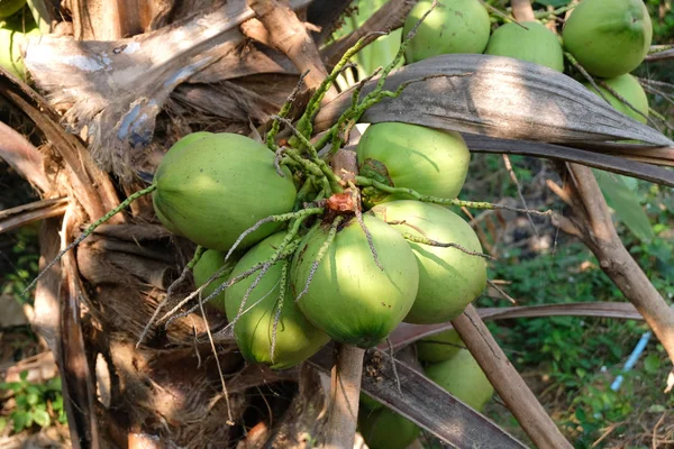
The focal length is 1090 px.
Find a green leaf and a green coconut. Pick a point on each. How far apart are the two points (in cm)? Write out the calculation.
Green leaf: at (625, 204), depth: about 248.9 cm
Green coconut: at (220, 190), depth: about 138.4 cm
Gap in the image plane: about 80.2 cm
Depth gap = 248.9 - 138.4 = 110.5 cm
Total distance = sqrt(gap in the image plane^2 + depth gap^2) = sqrt(80.2^2 + 110.5^2) = 136.5 cm
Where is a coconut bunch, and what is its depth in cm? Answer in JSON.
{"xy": [325, 229], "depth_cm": 136.8}
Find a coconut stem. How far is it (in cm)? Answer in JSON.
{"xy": [444, 201], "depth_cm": 141.9}
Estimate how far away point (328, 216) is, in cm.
138.5
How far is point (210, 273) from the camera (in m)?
1.512
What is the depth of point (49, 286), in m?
2.008
